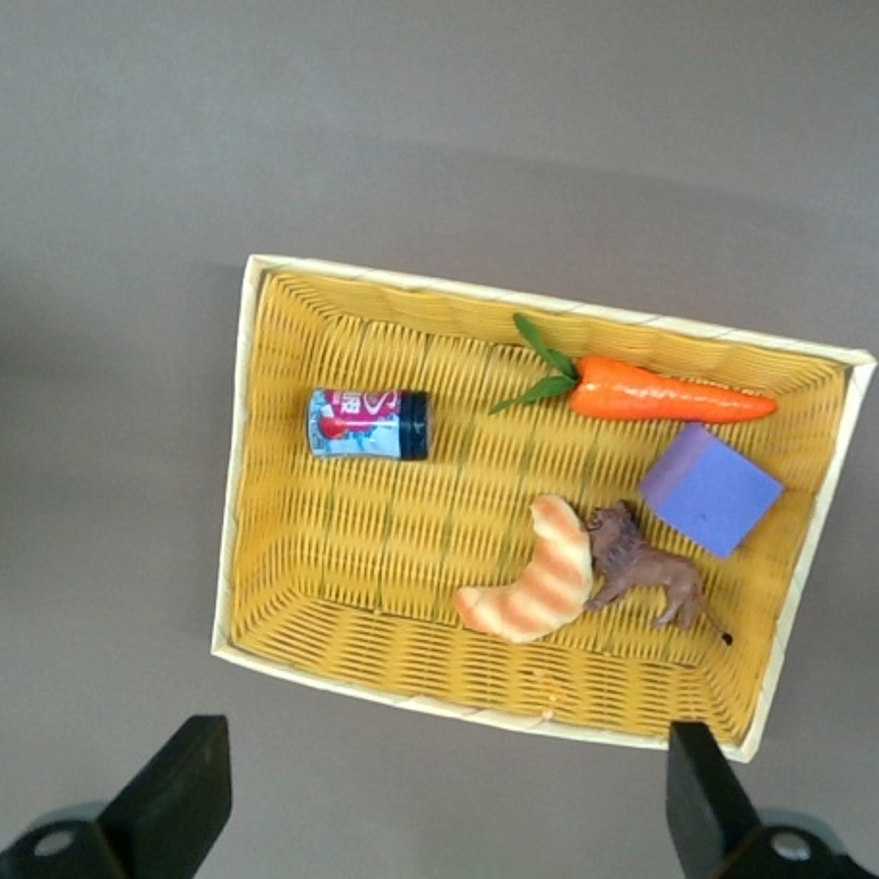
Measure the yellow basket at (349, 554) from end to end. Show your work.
Real size: about 38.3 cm
Edge pixels: (229, 464), (809, 559)
Size in pixels = sqrt((809 - 229)^2 + (559 - 464)^2) = 588 px
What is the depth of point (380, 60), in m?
0.48
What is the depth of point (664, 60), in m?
0.48
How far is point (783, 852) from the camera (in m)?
0.10
